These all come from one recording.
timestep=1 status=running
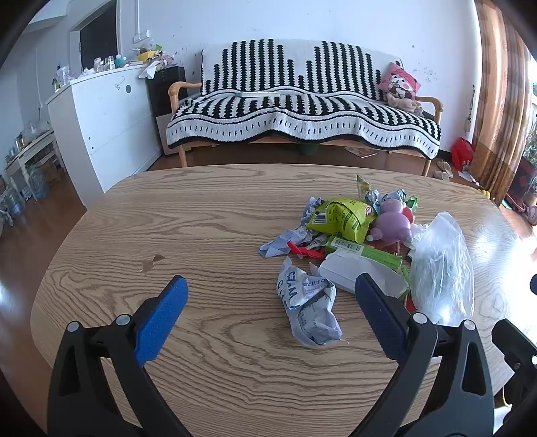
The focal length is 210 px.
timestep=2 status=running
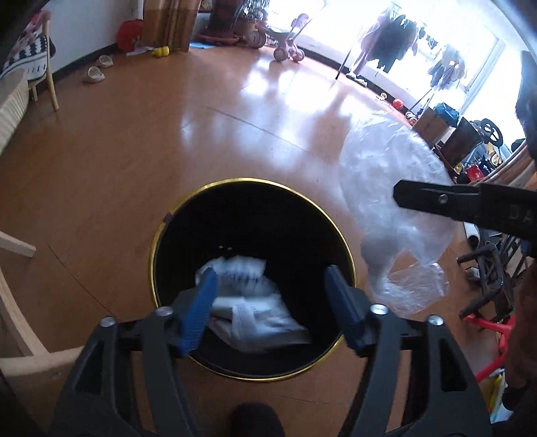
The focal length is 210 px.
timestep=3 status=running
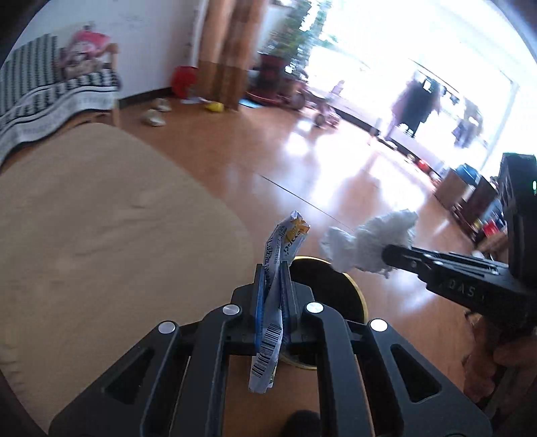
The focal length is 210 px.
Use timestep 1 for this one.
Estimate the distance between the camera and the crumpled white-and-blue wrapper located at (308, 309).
Approximately 0.170 m.

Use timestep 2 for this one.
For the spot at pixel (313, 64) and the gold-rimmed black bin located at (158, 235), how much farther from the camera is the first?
The spot at pixel (313, 64) sits 1.727 m further back.

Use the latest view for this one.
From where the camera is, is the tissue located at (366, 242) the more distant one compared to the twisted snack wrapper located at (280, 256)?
yes

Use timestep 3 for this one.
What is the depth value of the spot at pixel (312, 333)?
Depth: 0.066 m.

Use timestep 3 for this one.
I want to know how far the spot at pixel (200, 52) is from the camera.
1.464 m or so.

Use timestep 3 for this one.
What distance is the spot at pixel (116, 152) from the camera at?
Roughly 0.247 m.

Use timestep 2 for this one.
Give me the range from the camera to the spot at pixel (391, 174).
0.115 m from the camera.

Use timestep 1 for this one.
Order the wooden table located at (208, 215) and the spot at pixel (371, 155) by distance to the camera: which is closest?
The wooden table located at (208, 215), by the look of it.

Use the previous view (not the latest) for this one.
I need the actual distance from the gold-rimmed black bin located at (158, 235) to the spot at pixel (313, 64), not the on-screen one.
Just about 2.619 m.

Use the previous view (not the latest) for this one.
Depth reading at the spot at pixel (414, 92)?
That's 1.836 m.

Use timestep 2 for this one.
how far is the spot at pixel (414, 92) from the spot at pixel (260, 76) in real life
Straight line: 2.233 m.

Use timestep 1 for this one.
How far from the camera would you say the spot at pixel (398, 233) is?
About 0.219 m from the camera.

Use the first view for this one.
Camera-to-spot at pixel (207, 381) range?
I'd say 0.149 m.

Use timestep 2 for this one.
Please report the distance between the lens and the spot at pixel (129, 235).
About 0.413 m.

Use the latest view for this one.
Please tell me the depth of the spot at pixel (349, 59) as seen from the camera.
Looks like 1.936 m.

